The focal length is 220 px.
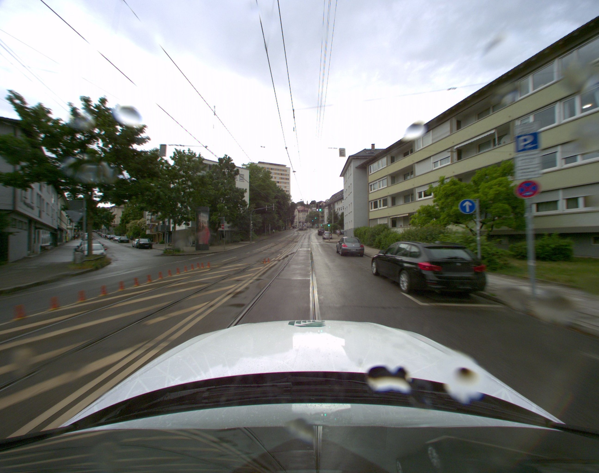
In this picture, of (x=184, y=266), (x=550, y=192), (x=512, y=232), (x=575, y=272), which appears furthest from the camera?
(x=512, y=232)

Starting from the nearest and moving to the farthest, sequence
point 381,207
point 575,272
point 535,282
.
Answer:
1. point 535,282
2. point 575,272
3. point 381,207

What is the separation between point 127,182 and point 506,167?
26.8 metres

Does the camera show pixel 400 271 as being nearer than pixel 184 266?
Yes

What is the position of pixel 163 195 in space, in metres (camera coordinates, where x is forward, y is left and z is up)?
(21.85, 13.71, 3.78)

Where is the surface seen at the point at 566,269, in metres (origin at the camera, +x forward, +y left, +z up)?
(8.30, -9.72, -1.27)

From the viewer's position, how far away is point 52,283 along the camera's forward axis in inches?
351

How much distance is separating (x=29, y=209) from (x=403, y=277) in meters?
29.0

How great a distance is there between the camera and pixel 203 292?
251 inches

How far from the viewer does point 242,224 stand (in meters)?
41.6

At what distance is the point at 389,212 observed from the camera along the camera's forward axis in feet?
97.1

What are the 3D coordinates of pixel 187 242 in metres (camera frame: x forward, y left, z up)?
(39.20, 20.37, -1.21)

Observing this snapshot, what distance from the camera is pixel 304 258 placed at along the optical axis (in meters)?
15.2

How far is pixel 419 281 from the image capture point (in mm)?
5422

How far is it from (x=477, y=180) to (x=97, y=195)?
92.0 ft

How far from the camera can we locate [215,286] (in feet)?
23.4

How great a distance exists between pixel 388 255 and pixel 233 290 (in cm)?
522

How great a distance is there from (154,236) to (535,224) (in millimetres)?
78144

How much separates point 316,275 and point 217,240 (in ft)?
101

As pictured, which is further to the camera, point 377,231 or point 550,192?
point 377,231

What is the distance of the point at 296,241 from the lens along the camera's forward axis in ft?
123

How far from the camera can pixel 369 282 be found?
7.40 meters
